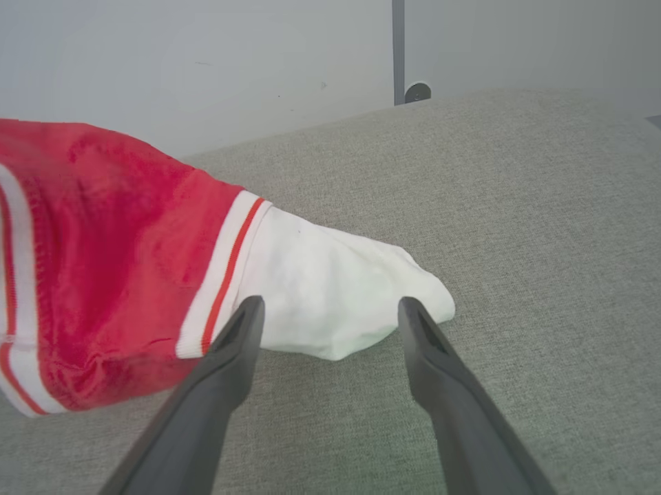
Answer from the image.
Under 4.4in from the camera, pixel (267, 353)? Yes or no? No.
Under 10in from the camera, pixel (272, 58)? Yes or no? No.
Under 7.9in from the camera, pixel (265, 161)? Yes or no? No.
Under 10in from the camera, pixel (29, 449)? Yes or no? Yes.
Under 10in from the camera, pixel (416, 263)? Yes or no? Yes.
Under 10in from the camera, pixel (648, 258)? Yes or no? Yes.
